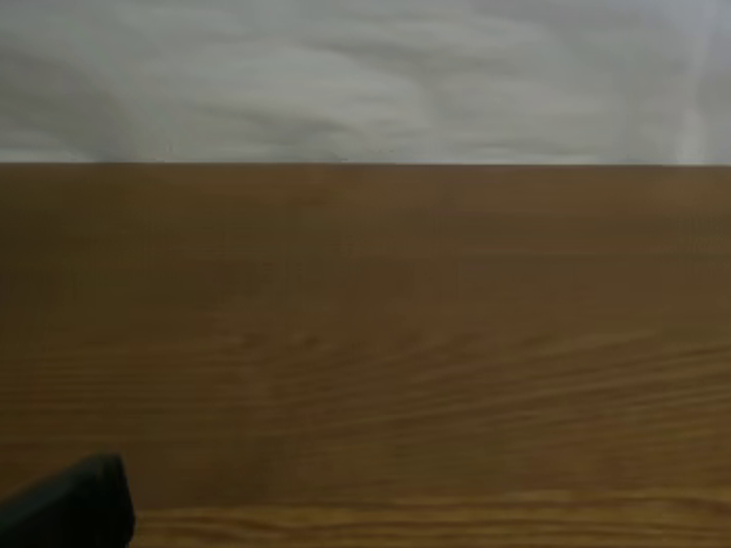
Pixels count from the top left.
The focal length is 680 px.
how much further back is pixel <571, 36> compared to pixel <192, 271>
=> 81 mm
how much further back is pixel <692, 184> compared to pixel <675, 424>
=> 246 mm
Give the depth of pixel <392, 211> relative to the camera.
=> 555 mm
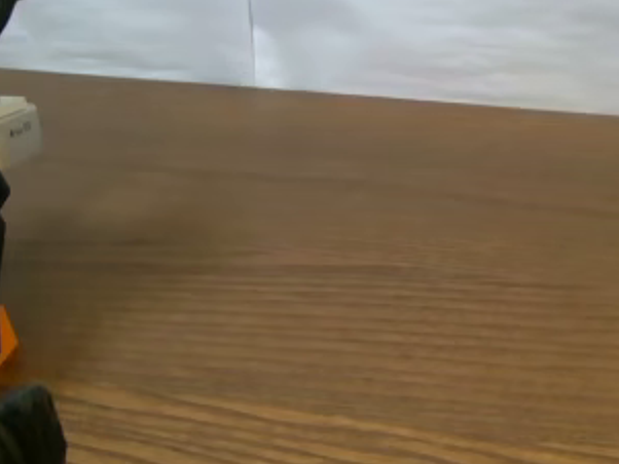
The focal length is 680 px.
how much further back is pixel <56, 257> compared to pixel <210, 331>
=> 66 mm
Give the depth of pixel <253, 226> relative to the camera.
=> 460 mm
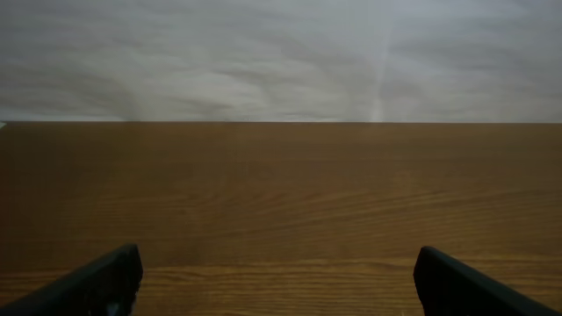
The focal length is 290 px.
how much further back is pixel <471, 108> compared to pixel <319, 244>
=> 322 mm
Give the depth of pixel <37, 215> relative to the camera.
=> 362 mm
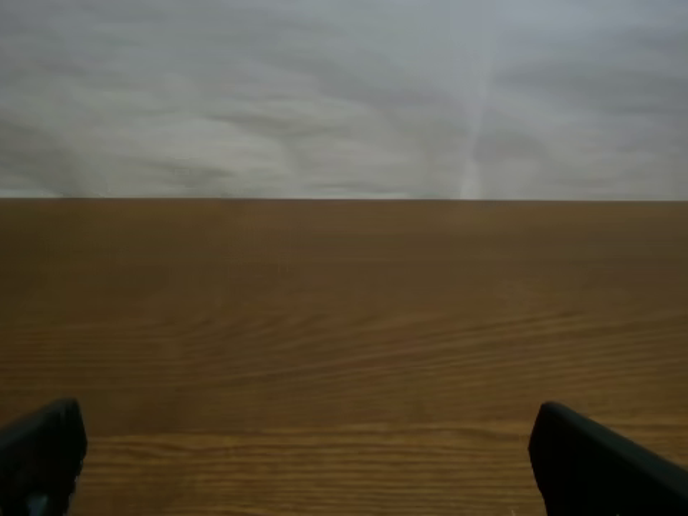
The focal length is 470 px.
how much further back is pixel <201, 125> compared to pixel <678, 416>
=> 228 mm
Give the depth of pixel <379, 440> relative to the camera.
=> 304 mm
